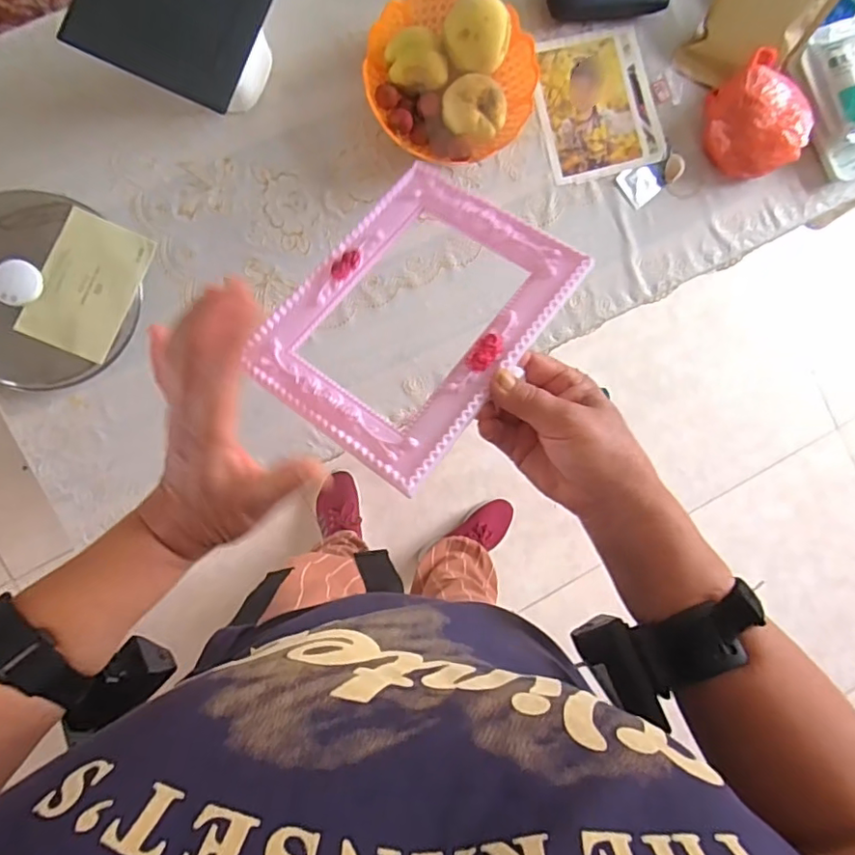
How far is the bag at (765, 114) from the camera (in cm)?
72.3
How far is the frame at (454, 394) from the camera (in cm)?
38.7
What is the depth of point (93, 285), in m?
0.621
